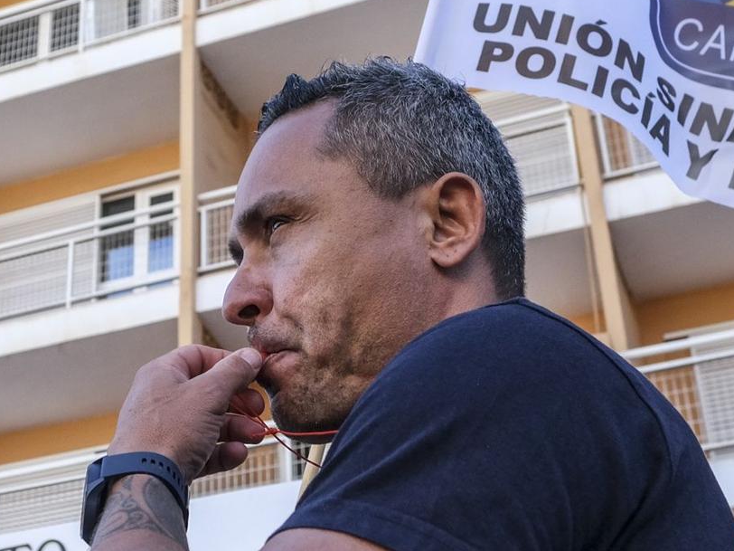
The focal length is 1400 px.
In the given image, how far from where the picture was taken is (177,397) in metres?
1.65

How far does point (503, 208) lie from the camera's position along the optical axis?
1.87 m

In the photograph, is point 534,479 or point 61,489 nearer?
point 534,479

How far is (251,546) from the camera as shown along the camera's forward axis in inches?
389

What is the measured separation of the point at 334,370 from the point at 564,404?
43 centimetres

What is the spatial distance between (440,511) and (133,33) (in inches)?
628

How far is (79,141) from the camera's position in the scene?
1765cm

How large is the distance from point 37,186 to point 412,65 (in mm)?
16840

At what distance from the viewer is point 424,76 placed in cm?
196

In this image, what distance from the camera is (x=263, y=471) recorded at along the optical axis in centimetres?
1345

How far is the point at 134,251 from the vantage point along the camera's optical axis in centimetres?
1690

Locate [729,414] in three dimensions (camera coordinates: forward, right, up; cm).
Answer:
(1233, 321, -123)

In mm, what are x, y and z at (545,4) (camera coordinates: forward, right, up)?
(4667, 601, 910)

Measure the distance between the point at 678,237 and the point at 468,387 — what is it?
12887mm

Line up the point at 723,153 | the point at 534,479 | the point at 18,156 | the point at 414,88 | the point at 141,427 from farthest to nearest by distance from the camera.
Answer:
the point at 18,156 > the point at 723,153 > the point at 414,88 > the point at 141,427 > the point at 534,479

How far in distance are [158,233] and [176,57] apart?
7.10 ft

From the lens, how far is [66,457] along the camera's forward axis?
15731mm

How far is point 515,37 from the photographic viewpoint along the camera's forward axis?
462 centimetres

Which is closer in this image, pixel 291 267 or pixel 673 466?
pixel 673 466

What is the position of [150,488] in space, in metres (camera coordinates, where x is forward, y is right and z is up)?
(1.49, -0.23, -0.22)

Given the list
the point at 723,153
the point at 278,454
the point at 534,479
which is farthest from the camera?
the point at 278,454

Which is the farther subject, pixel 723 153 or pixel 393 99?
pixel 723 153

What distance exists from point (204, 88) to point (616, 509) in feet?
50.1
